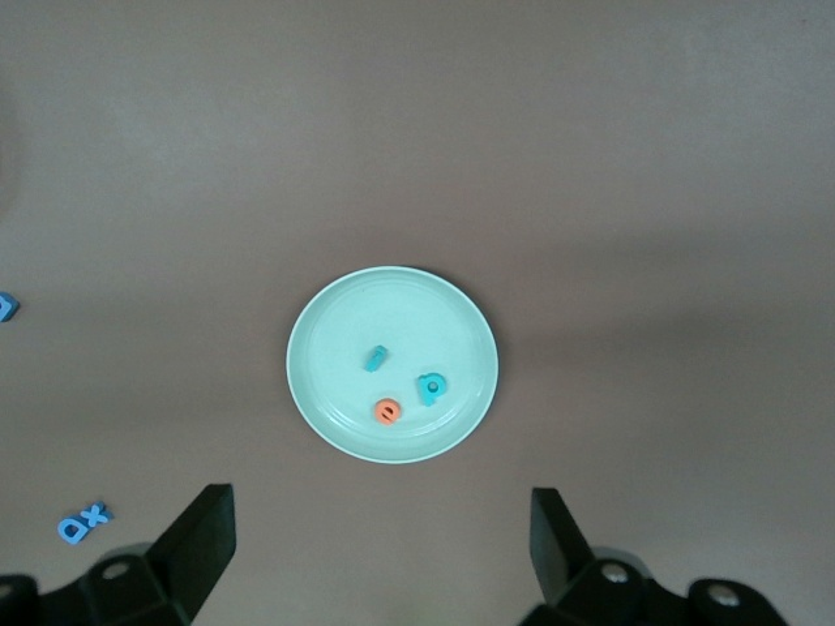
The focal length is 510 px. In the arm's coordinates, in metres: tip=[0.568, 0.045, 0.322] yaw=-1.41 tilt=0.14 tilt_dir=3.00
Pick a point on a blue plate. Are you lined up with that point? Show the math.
Blue plate: at (401, 309)
Spot straight below the gripper: (419, 292)
Error right in the image ~ -0.018 m
Error up in the image ~ -0.017 m
Image right, in the arm's axes = (cos(yaw), sin(yaw)) = (cos(-1.41), sin(-1.41)) = (0.160, -0.987)
Image up, in the arm's axes = (-sin(yaw), cos(yaw)) = (0.987, 0.160)
Move = error right * image right + error up * image up = -0.018 * (0.160, -0.987) + (-0.017) * (0.987, 0.160) = (-0.020, 0.015) m
New position = tip + move = (0.568, 0.045) + (-0.020, 0.015) = (0.548, 0.060) m
Length of the move = sqrt((-0.020)**2 + 0.015**2) = 0.025 m
Lined up (within 0.02 m)? 0.025 >= 0.02, so no
